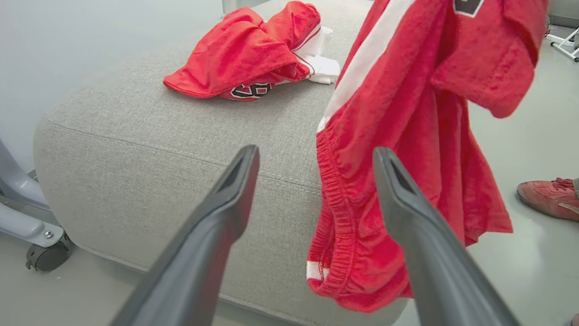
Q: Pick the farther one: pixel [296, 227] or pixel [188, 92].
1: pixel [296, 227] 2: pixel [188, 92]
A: 2
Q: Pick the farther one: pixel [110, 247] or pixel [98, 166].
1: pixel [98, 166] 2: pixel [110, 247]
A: 2
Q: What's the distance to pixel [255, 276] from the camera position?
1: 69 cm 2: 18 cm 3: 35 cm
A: 3
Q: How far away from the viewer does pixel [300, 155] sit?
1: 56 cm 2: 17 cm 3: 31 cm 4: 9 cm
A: 3
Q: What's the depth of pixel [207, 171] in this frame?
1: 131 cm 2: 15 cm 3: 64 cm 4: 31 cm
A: 4
